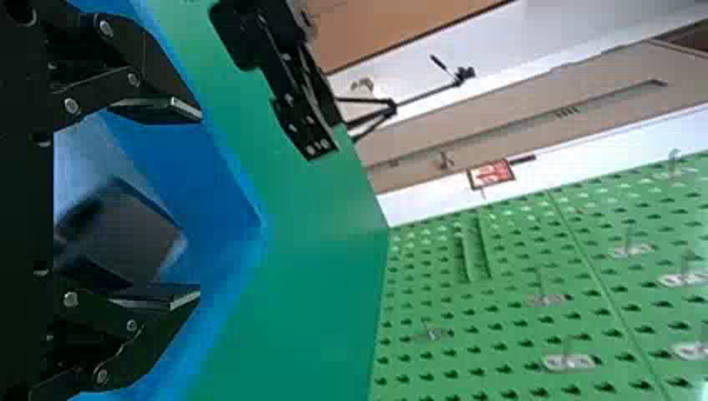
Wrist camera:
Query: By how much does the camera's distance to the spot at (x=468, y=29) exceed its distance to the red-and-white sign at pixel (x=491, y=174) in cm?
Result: 92.1
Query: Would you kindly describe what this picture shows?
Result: A black gripper is near a blurry dark object over a blue surface, with green panels, a pegboard with hooks and a tripod-like stand in the room around it.
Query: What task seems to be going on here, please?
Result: Handling a dark object with a gripper
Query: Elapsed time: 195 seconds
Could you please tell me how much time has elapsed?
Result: 195 seconds
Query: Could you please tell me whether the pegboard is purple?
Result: No, the pegboard is green.
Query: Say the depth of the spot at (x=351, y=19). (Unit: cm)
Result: 231.5
